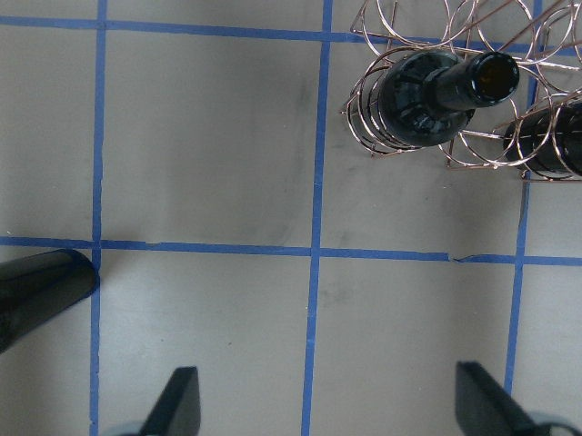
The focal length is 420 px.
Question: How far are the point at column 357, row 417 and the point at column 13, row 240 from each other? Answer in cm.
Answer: About 44.0 cm.

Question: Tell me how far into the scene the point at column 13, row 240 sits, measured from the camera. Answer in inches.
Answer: Depth: 18.3 in.

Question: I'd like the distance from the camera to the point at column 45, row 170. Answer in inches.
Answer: It's roughly 18.1 in from the lens.

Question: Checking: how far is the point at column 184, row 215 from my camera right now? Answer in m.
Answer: I'd estimate 0.468 m.

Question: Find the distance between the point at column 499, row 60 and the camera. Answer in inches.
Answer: Roughly 8.5 in from the viewpoint.

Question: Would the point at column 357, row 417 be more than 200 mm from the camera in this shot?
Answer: Yes.

